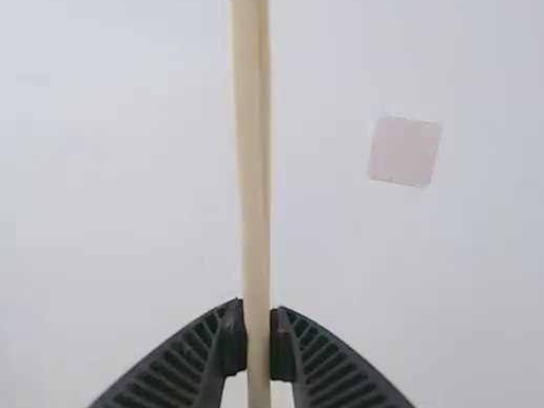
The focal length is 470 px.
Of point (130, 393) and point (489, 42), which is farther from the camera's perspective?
point (489, 42)

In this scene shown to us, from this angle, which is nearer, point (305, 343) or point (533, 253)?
point (305, 343)

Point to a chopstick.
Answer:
[251,158]

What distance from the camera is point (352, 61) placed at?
1.375ft

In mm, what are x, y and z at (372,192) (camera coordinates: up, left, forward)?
(11, -92, 429)

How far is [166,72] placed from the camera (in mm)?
465

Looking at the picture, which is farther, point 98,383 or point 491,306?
point 98,383

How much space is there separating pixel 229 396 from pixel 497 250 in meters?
0.30

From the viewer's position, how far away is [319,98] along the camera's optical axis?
430mm

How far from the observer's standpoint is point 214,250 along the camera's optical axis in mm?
476

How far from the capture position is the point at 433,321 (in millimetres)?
428

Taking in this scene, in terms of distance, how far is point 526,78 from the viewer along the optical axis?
38.6 centimetres

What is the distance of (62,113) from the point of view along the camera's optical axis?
19.75 inches

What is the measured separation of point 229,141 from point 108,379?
0.30 meters

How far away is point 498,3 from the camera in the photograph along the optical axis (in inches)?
15.11

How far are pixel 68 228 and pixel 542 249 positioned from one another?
0.47 metres

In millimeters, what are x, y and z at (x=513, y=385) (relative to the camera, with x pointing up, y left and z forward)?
(-164, -219, 416)

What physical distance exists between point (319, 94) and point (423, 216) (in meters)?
0.14
